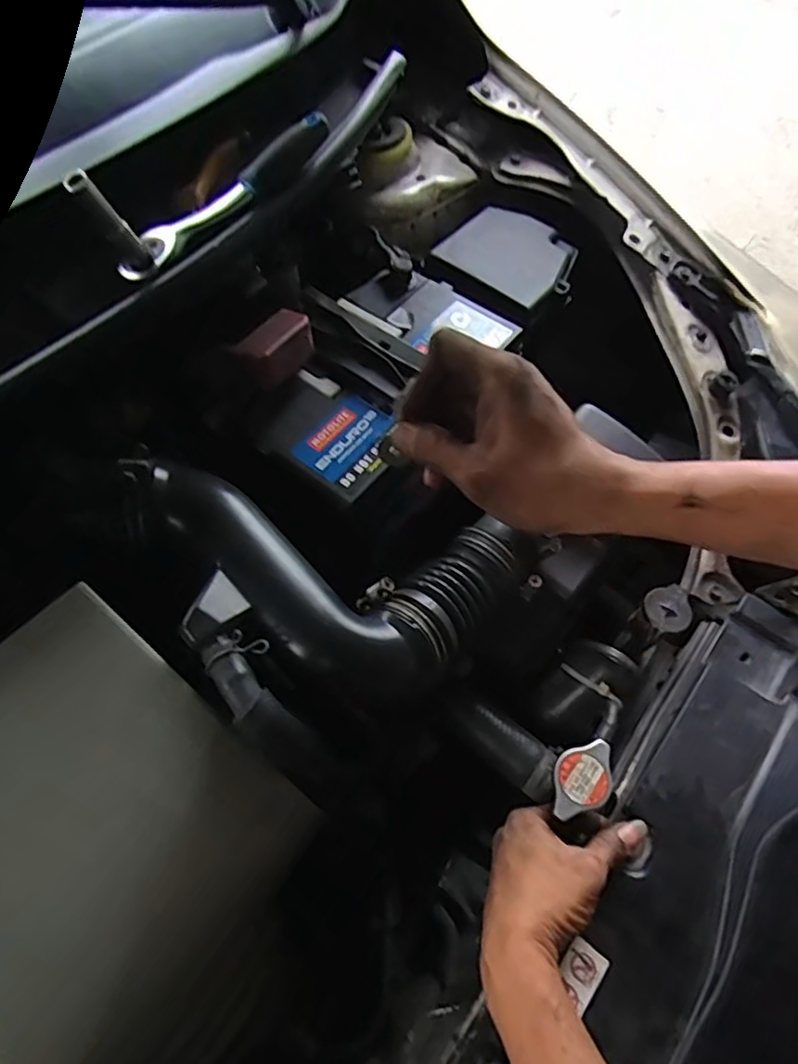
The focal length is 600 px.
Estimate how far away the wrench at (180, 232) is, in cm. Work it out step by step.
Edges: (66, 192), (329, 127)
Real span across the view: about 19.7 cm
Span in the image = sqrt((329 - 66)^2 + (192 - 127)^2) = 271 px
Distance = focal length * real span / span in the image = 600 * 19.7 / 271 = 43.6 cm
